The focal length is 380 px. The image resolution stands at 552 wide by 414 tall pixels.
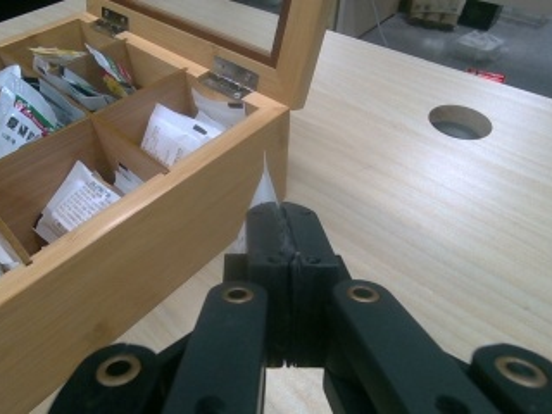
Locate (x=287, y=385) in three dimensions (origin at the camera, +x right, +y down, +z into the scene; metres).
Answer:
(0.005, 0.088, 0.185)

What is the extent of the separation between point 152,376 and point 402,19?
2.233 m

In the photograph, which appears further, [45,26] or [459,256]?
[45,26]

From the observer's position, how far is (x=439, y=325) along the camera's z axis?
0.210m

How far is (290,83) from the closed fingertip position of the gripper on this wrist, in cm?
12.2

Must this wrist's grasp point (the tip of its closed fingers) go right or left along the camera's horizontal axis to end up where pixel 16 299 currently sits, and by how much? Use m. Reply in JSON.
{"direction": "left", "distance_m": 0.096}

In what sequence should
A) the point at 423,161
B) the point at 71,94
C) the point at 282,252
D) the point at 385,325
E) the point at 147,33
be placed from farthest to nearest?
the point at 423,161 > the point at 147,33 > the point at 71,94 > the point at 282,252 > the point at 385,325

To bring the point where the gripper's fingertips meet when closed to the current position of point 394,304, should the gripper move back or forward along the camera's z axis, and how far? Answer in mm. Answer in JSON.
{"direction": "back", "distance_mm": 43}

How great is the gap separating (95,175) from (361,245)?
169 millimetres

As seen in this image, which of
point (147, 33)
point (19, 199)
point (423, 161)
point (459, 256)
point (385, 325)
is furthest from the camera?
point (423, 161)

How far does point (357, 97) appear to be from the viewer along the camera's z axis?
1.161 ft

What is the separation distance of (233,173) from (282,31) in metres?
0.080

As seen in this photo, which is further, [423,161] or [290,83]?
[423,161]

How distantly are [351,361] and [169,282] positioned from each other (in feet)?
0.527

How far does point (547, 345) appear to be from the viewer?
0.205 meters

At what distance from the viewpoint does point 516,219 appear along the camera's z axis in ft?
0.855

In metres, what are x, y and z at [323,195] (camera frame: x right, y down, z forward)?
(0.033, -0.008, 0.270)

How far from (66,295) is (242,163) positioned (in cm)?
10.6

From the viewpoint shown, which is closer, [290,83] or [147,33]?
[290,83]

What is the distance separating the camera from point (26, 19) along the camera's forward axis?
468 mm

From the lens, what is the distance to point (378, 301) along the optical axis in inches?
2.79

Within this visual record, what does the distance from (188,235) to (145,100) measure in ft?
0.301

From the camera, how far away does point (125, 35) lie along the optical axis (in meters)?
0.273

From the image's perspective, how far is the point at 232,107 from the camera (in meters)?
0.220

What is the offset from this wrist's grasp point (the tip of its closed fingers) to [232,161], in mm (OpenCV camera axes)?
(-22, -30, 82)

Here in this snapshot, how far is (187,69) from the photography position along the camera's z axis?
23.8 cm

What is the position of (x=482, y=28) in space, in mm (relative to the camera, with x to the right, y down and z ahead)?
(993, -866, 1901)
